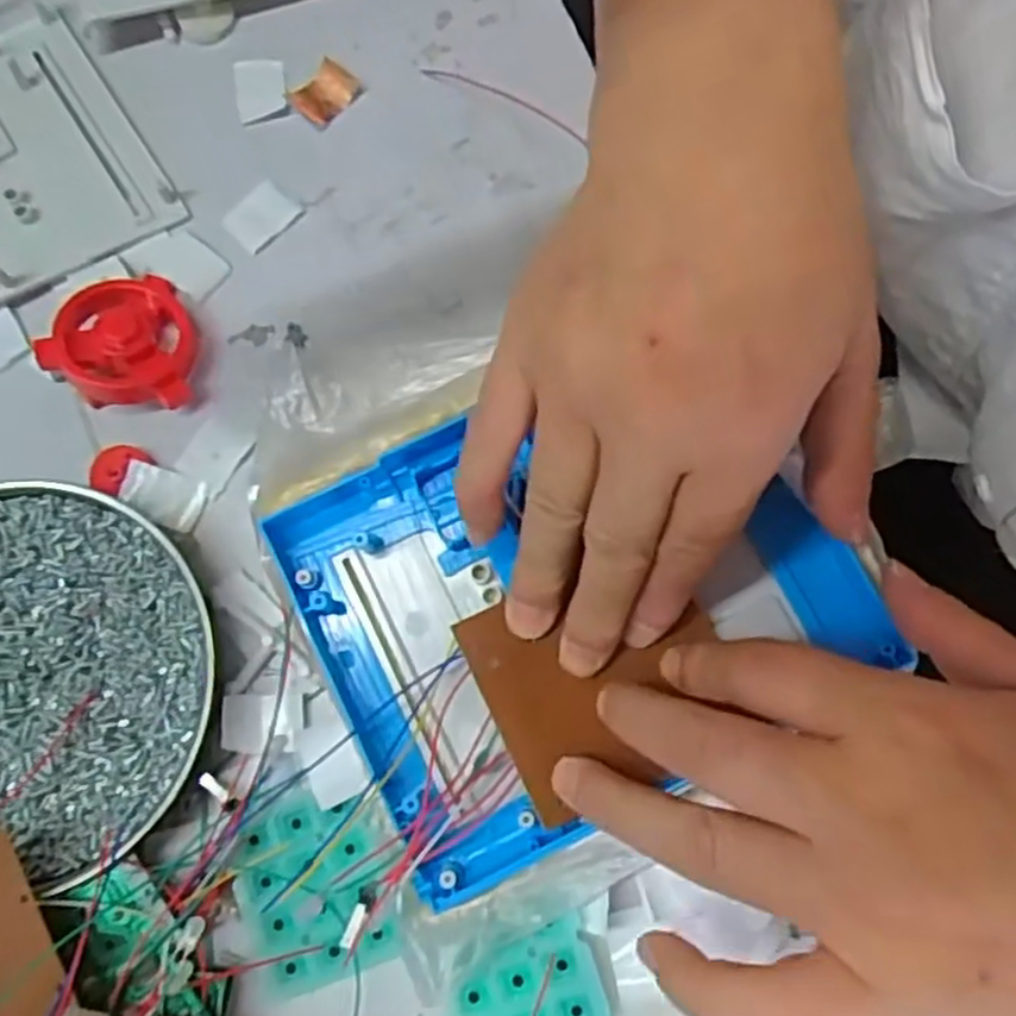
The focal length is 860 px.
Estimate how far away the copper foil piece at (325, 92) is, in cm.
35.3
